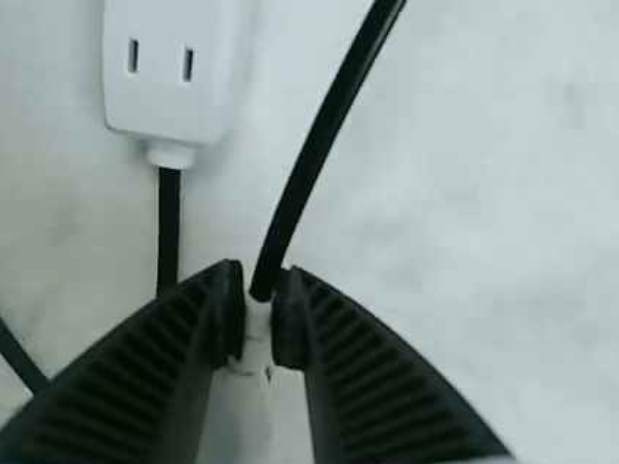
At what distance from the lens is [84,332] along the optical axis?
18.8 cm

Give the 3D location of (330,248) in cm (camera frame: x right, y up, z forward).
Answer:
(0.5, -0.4, 17.1)

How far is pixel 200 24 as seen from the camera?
0.475 feet

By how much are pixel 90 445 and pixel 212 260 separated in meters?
0.091

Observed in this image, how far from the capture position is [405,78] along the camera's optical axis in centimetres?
15.5

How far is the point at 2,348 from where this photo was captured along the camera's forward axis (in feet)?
0.608

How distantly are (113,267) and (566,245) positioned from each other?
0.115m

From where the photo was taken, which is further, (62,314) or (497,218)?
(62,314)

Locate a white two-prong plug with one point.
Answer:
(238, 413)

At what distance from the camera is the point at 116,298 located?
0.183 m

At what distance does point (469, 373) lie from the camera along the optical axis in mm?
175

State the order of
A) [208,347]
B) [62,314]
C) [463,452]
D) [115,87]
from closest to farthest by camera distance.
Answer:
1. [463,452]
2. [208,347]
3. [115,87]
4. [62,314]

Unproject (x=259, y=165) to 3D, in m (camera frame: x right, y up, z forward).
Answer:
(-0.013, 0.017, 0.166)

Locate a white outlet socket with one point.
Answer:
[172, 31]

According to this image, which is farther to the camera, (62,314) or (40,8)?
(62,314)

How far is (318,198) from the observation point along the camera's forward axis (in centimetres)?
16.8

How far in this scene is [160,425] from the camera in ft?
0.301

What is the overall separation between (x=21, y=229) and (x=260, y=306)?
0.275 ft
